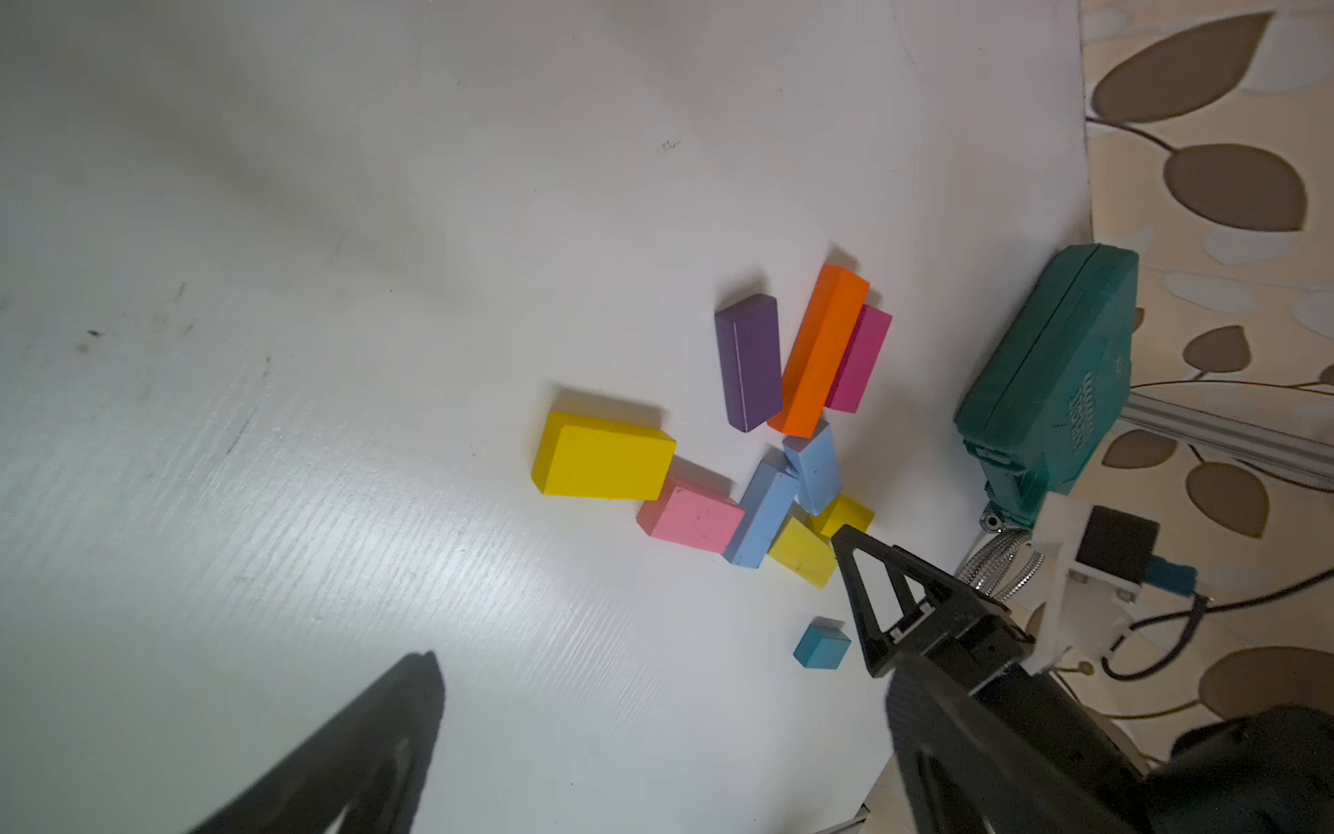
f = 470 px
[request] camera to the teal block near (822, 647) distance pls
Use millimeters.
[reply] 386 millimeters
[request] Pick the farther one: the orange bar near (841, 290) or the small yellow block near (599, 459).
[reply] The orange bar
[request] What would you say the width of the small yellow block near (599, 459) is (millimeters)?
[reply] 32 millimeters
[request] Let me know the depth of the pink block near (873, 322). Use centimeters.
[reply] 27.1 centimeters
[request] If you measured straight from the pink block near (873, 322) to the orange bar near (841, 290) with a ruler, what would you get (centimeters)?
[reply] 3.8 centimeters
